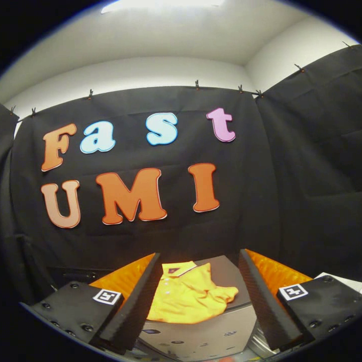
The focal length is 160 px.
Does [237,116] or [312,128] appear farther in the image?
[237,116]

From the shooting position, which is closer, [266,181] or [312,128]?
[312,128]

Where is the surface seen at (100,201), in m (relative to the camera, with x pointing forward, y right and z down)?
(0.841, -0.455, 0.124)

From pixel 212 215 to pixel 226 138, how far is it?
0.590m

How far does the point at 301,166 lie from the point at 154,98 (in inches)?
45.13

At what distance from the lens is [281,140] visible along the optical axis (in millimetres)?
981

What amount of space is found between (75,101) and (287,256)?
6.989 ft

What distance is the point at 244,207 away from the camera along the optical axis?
987 mm

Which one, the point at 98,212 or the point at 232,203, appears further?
the point at 232,203

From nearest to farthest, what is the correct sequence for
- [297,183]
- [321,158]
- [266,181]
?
1. [321,158]
2. [297,183]
3. [266,181]

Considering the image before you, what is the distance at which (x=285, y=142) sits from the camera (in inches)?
37.42

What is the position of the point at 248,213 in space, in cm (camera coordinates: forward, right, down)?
(98.5, 43.5, 24.0)

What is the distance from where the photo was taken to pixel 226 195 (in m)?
0.974

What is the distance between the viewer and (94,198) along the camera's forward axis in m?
0.838

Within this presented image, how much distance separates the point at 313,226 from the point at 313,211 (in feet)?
0.341

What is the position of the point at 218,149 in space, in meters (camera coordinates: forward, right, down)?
(1.022, 0.233, -0.237)

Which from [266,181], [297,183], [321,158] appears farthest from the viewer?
[266,181]

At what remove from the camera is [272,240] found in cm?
98.6

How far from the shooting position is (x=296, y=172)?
0.887 metres

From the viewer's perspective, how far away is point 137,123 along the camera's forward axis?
98.2 centimetres

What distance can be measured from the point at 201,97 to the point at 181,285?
4.305 feet

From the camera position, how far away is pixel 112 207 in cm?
84.5

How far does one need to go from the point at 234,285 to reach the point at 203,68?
6.660ft
